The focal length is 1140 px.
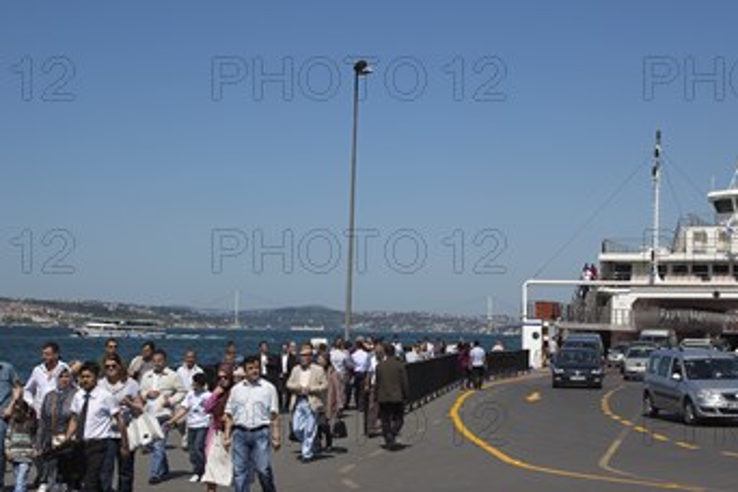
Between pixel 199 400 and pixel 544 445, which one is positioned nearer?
pixel 199 400

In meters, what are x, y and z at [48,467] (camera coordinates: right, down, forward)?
(-3.88, 2.68, 13.84)

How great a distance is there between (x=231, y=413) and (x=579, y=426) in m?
13.1

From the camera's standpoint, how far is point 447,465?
1705 cm

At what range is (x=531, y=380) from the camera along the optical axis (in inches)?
1832

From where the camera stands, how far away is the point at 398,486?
14.7 meters

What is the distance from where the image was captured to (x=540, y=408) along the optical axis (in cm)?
2941

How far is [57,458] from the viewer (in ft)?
38.3

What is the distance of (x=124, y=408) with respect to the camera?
13.6 m

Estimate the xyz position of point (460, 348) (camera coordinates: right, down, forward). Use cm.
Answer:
(320, 358, 3944)

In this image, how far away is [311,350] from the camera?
18013 millimetres

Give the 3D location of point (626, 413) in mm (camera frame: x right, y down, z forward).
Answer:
(6485, 4203, 28170)

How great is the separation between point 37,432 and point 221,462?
217cm

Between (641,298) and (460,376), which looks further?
(641,298)

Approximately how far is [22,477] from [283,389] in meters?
14.4

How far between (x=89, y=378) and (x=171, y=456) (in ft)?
22.6

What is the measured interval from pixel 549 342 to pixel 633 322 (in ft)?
14.7

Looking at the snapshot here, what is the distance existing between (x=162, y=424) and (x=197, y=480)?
5.81ft

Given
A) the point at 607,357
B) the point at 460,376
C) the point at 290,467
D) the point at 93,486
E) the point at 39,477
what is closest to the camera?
the point at 93,486

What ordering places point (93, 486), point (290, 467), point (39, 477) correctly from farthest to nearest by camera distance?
point (290, 467), point (39, 477), point (93, 486)

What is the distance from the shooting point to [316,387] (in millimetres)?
17852

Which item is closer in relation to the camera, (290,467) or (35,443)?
(35,443)

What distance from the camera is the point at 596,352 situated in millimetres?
40781
